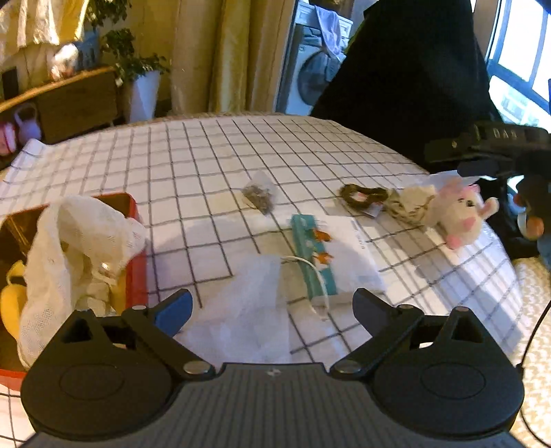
Question: Looking at this photo, what's the depth of the surface at (324, 319)? Reply in plain English.
Answer: About 23.3 cm.

Question: So how far away from us is the surface at (222, 271) in this picture? Reply in plain English.
Answer: The surface at (222, 271) sits about 25.6 cm away.

Question: The surface at (137, 270) and the surface at (262, 183): which is further from the camera? Reply in plain English.
Answer: Looks like the surface at (262, 183).

Question: Would you say the surface at (307, 278) sits under 10 cm away from the camera?
Answer: No.

Question: Checking: how far is the surface at (423, 232) from my camera right now? Reply in plain English.
Answer: About 35.6 cm from the camera.

Question: Less than 2 cm between the lens and the surface at (265, 392)?
Answer: No.

